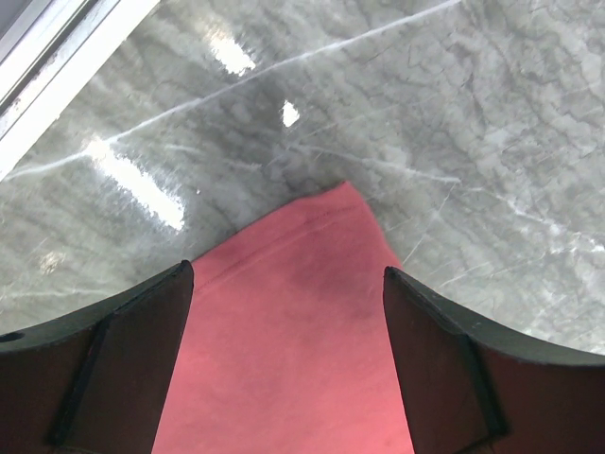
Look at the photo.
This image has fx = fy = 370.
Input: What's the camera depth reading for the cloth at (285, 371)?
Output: 226 millimeters
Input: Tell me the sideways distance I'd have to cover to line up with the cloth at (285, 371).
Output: left: 4 millimeters
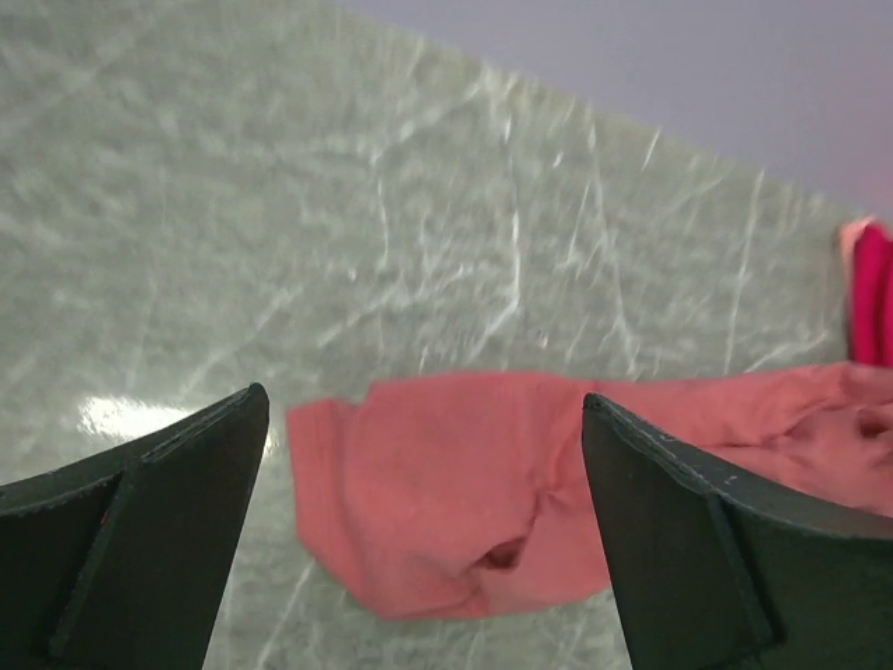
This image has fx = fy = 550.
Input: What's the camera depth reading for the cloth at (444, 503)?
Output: 374 millimeters
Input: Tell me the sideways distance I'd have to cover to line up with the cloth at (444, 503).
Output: right: 5 millimeters
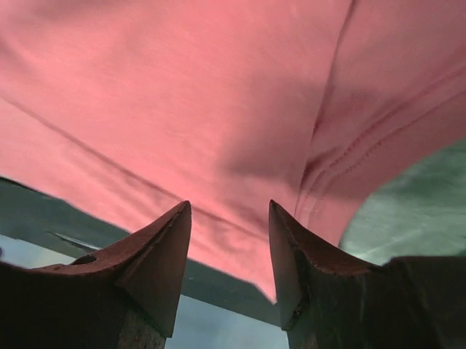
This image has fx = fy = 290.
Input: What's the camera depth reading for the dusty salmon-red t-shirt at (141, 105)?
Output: 160 millimeters
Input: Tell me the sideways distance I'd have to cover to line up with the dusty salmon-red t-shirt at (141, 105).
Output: left: 50 millimeters
